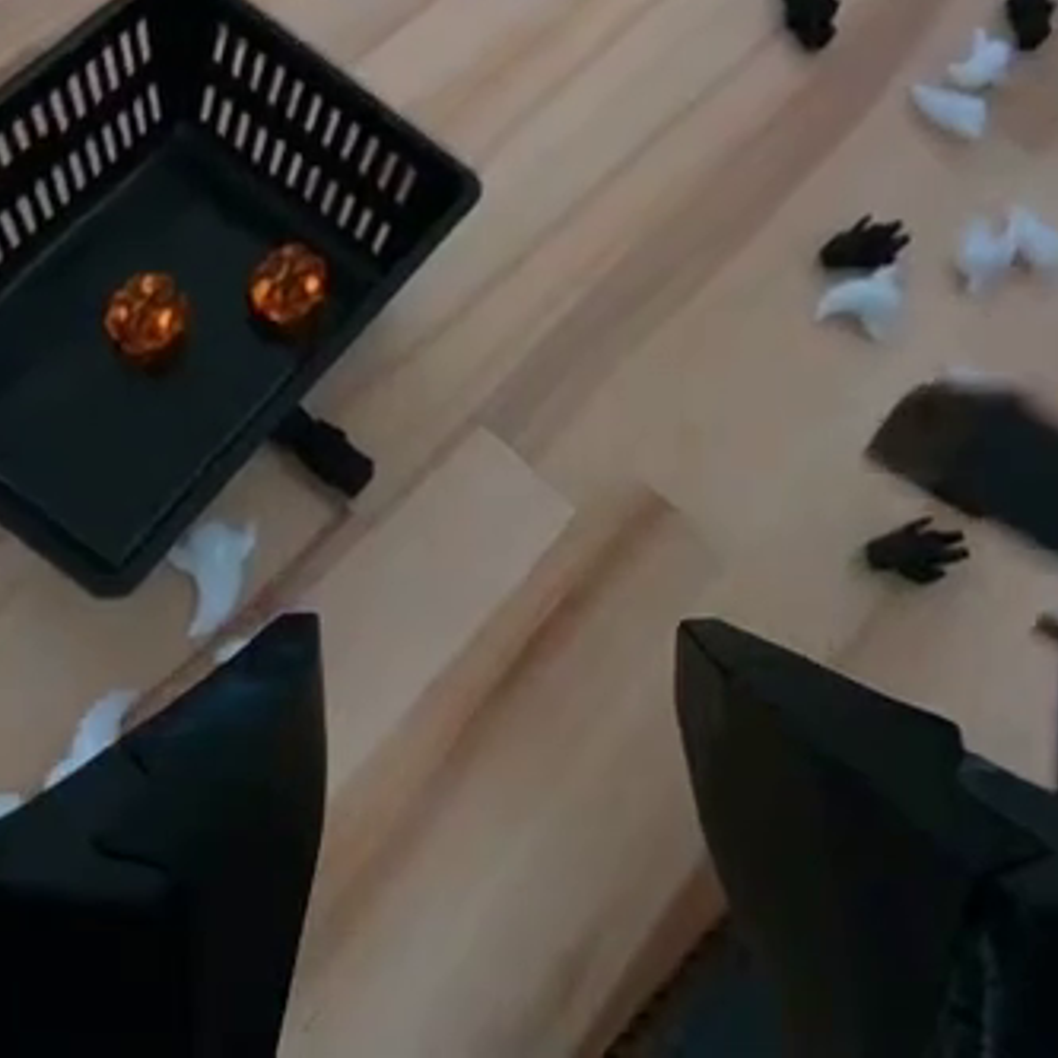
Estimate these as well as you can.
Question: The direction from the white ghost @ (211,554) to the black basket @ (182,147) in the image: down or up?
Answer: up

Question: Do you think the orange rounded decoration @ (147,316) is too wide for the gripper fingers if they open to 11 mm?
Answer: Yes.

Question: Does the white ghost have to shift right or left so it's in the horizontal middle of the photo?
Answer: right

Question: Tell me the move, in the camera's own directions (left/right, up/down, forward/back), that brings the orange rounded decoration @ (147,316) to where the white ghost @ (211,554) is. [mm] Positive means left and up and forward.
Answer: [-20, -68, -8]

